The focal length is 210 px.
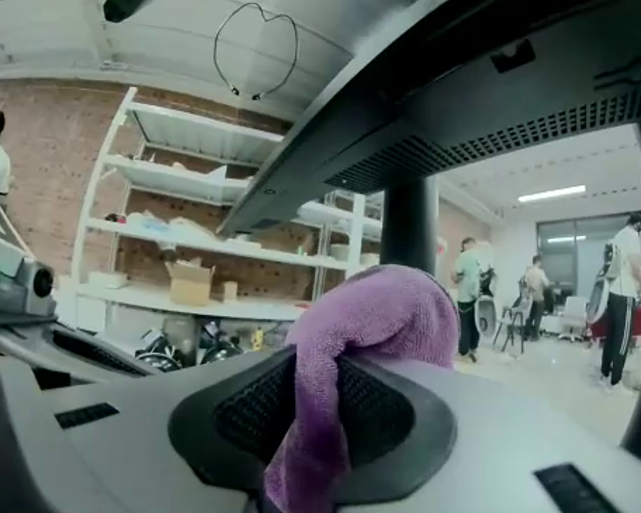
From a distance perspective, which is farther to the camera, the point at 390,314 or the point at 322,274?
the point at 322,274

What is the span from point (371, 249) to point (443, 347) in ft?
8.869

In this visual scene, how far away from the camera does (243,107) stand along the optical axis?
193.7cm

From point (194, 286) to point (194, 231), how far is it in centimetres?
36.1

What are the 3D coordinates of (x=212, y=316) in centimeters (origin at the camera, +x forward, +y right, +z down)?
(167.5, -90.7, 52.1)

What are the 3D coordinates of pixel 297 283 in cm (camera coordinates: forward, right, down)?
(226.4, -24.8, 28.7)

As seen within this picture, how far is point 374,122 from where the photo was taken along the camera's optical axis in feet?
0.250

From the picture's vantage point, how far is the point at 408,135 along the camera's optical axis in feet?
0.264

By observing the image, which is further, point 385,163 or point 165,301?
point 165,301

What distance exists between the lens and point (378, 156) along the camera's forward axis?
10.4 centimetres

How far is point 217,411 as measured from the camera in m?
0.056

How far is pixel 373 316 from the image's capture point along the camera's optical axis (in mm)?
97

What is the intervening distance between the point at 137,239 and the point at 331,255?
1.918 meters

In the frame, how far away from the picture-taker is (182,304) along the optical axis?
1197 mm

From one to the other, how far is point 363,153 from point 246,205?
0.164 metres

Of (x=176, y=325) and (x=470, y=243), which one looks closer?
(x=176, y=325)

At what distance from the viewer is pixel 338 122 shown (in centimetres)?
8.0

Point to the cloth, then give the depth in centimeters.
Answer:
(371, 308), 9.8 centimeters
